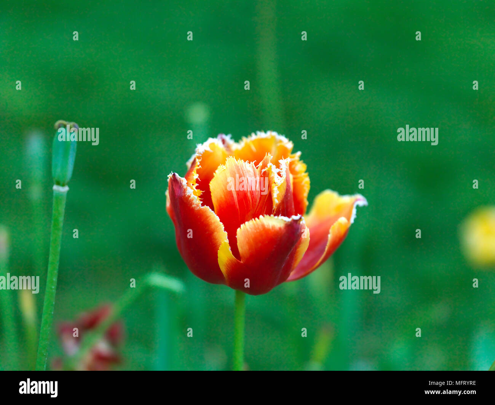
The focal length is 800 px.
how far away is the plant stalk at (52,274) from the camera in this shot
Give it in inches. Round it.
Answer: I'd say 12 inches.
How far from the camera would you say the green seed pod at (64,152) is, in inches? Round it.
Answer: Approximately 13 inches.
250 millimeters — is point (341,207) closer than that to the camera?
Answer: No.
